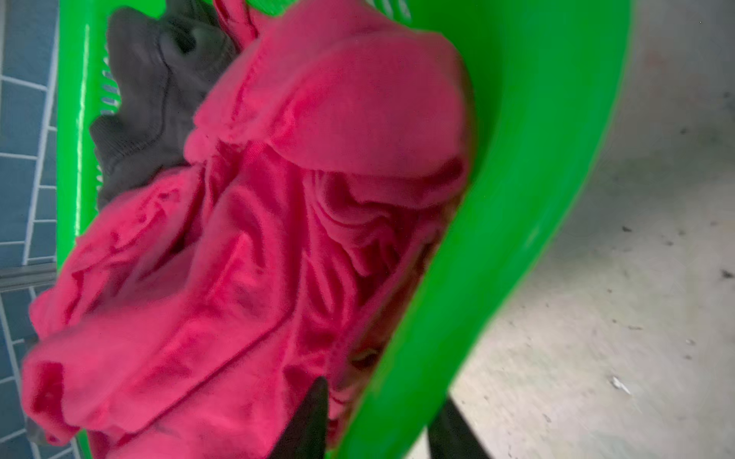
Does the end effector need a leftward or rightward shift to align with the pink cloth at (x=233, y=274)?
Left, I think.
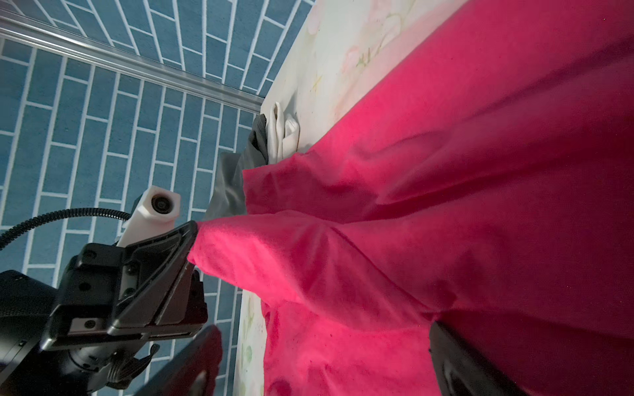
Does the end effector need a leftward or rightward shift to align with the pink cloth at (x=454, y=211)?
Right, I think.
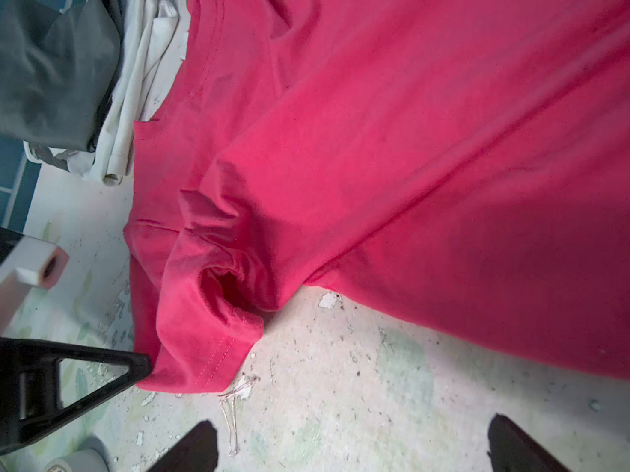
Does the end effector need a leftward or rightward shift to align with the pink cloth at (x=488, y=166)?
Right, I think.
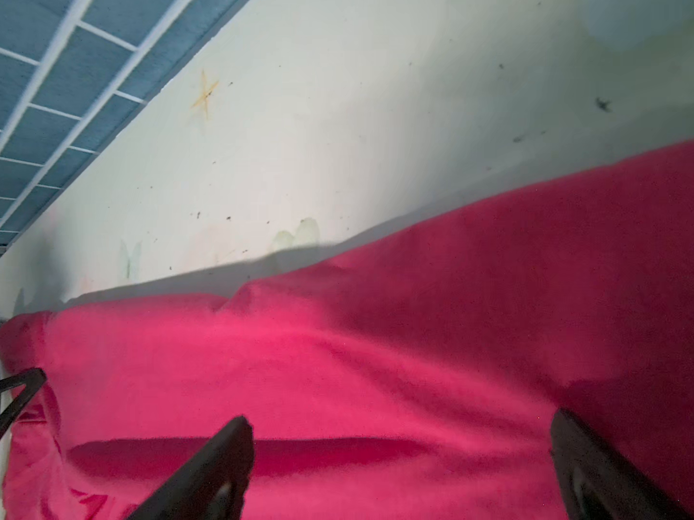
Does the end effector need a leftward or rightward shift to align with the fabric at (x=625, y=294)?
Right, I think.
